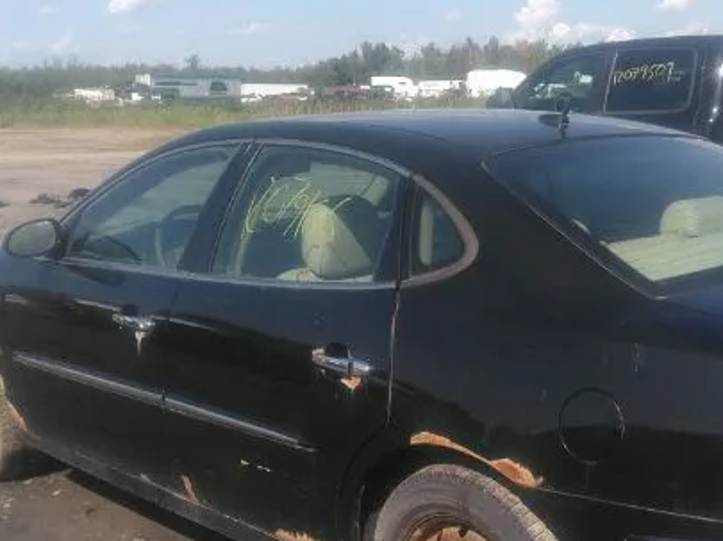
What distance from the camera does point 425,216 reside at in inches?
124

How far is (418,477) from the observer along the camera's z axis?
2.93 meters

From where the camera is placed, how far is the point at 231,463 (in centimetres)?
353

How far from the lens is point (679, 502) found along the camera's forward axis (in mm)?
2405

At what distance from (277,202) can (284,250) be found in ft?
0.66

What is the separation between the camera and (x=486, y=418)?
8.95 feet

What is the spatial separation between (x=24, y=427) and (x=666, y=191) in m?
2.75

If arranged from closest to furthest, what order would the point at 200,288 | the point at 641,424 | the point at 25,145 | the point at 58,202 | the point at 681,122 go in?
1. the point at 641,424
2. the point at 200,288
3. the point at 681,122
4. the point at 58,202
5. the point at 25,145

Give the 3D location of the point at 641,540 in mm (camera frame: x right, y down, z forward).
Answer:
(611, 590, 2461)

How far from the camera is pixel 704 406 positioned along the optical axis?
2.38 meters

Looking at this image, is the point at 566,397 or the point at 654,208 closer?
the point at 566,397

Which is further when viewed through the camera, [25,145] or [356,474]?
[25,145]

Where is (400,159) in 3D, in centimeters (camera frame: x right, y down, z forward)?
(11, -32, 334)

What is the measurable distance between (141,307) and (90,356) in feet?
1.29

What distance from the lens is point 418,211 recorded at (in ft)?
10.4

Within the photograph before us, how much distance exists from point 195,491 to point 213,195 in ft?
3.16

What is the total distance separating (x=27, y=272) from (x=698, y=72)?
536 centimetres

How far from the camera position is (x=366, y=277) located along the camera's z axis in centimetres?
321

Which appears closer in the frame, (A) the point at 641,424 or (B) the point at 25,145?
(A) the point at 641,424

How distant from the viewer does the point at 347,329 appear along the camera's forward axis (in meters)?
3.14

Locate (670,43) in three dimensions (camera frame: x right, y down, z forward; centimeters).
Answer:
(228, -168, 840)

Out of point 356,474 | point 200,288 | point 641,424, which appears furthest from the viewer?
point 200,288

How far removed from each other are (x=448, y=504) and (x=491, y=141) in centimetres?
111
